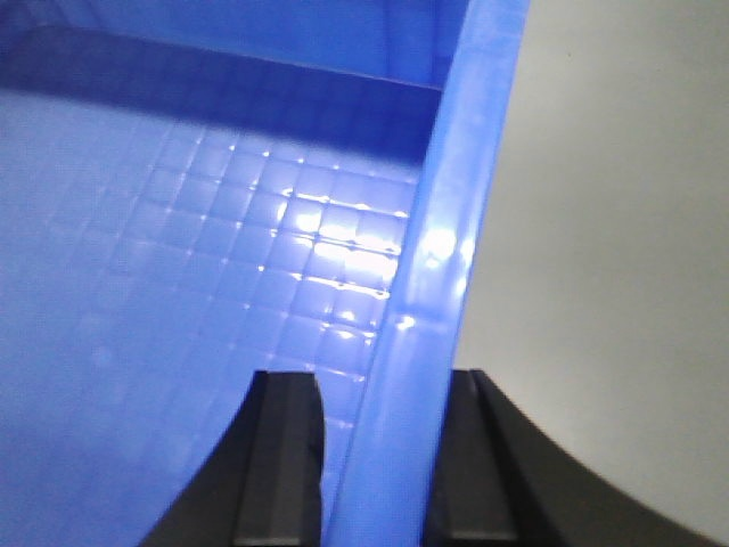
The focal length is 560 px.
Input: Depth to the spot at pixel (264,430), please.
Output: 93 millimetres.
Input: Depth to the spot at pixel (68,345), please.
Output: 271 millimetres.
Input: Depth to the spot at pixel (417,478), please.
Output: 97 millimetres.
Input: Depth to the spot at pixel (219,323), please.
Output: 269 millimetres.
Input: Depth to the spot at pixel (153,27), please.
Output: 350 millimetres.
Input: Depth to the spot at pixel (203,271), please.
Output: 283 millimetres.
